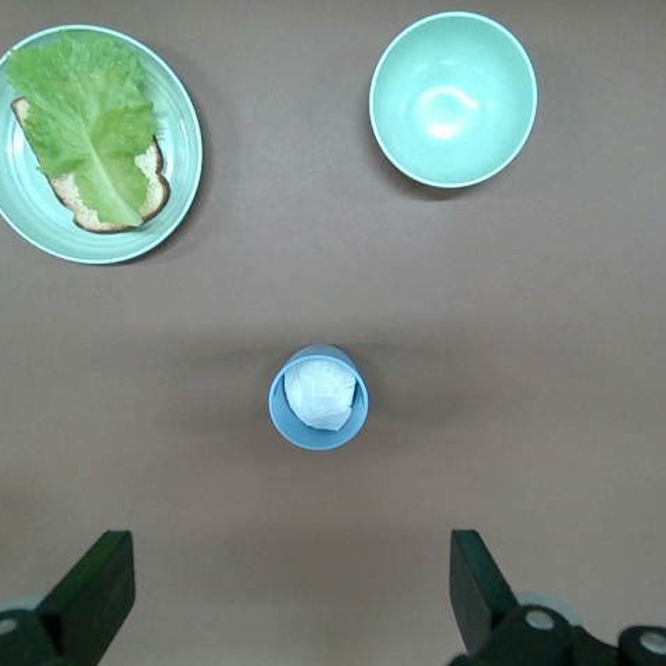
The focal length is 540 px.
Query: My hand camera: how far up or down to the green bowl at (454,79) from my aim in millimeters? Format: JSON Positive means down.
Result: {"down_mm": -259}
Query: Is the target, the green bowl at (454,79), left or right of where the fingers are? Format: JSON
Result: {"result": "right"}
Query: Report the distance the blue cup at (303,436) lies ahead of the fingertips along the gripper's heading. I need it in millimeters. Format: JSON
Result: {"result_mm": 295}
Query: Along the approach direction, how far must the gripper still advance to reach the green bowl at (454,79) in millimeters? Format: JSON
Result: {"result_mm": 320}
